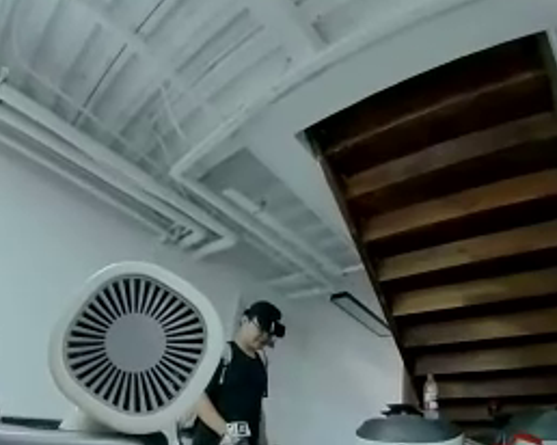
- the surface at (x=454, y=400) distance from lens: 6.3 feet.
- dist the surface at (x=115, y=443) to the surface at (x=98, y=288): 0.2 feet.
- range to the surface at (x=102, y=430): 0.4 feet.
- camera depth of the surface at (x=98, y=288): 0.4 feet.
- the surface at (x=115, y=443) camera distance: 0.3 feet.
